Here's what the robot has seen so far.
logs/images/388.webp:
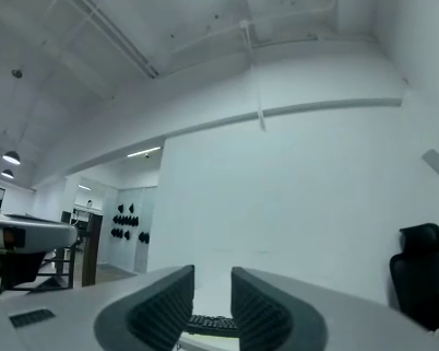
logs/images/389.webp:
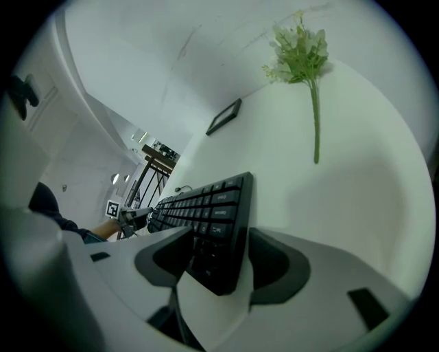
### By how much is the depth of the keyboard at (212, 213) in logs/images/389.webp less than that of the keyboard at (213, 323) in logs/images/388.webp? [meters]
0.41 meters

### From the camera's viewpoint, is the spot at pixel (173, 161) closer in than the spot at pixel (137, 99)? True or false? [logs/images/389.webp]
false

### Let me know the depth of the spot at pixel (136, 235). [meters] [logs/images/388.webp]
about 4.00 meters

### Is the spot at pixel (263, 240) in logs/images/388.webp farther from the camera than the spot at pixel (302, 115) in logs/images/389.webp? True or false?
true

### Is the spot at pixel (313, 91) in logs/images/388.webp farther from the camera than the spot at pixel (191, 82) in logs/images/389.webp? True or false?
true

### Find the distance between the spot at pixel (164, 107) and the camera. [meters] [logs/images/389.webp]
about 0.53 meters

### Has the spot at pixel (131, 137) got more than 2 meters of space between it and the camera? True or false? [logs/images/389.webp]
true

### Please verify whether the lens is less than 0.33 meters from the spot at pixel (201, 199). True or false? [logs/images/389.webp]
true

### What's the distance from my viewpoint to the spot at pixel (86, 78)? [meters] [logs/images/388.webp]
about 2.49 meters

